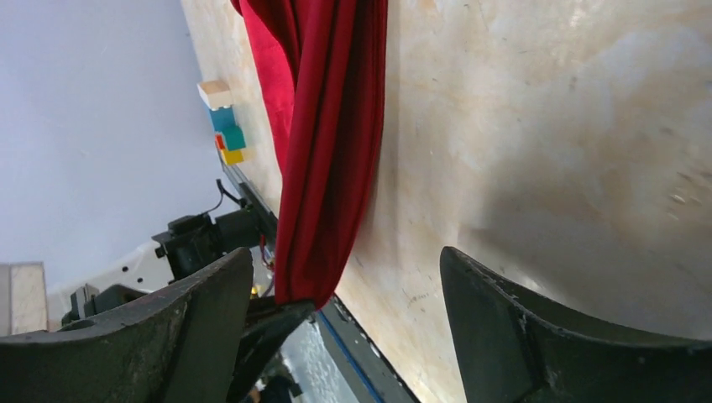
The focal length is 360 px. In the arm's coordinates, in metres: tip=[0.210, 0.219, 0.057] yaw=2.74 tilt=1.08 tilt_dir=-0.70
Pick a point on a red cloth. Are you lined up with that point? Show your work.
Red cloth: at (317, 38)
Going straight down, the gripper lands at: (434, 221)
Gap right in the picture ~ -0.059 m
Gap up in the picture ~ 0.072 m
Picture right, in the arm's axes = (cos(yaw), sin(yaw)) = (cos(2.74), sin(2.74)) = (-0.920, 0.391)
Picture up, in the arm's axes = (-sin(yaw), cos(yaw)) = (-0.391, -0.920)
Move = gap right * picture right + gap up * picture up = -0.059 * (-0.920, 0.391) + 0.072 * (-0.391, -0.920) = (0.026, -0.089) m
New position = tip + move = (0.210, 0.219) + (0.026, -0.089) = (0.236, 0.130) m
Distance to move = sqrt(0.026**2 + (-0.089)**2) = 0.093 m
Lined up (within 0.02 m)? 0.093 >= 0.02, so no
